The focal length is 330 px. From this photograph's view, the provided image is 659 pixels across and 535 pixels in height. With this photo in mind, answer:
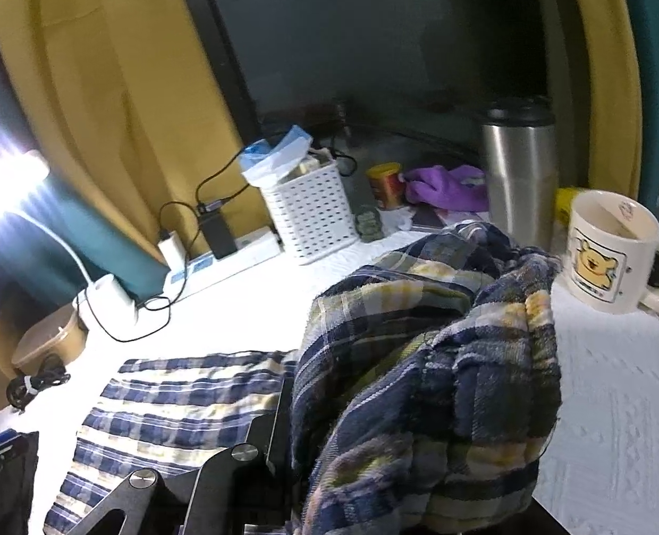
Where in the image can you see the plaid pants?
[432, 378]

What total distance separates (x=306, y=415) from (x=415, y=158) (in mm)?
532

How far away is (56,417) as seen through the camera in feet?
0.988

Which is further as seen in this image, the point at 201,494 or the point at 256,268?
the point at 256,268

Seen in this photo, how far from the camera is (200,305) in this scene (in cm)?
43.5

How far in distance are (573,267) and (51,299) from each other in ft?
2.529

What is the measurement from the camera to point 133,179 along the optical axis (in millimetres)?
421

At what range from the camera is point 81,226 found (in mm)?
362

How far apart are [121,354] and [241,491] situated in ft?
1.421

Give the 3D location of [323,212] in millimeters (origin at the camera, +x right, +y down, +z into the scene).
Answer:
(-7, -71, 419)

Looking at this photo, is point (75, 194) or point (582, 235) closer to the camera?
point (582, 235)

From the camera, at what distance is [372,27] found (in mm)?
423

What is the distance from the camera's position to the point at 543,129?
0.233 m

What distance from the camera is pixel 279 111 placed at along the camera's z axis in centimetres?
46.3

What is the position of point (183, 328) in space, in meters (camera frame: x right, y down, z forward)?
(-0.194, 0.078, 0.400)

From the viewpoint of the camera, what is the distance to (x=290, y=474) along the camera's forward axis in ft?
0.237

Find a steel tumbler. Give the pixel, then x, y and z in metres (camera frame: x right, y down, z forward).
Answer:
[518, 170], at (0.181, -0.098, 0.268)

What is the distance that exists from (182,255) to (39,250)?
0.869 ft

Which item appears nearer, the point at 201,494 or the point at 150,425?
the point at 201,494
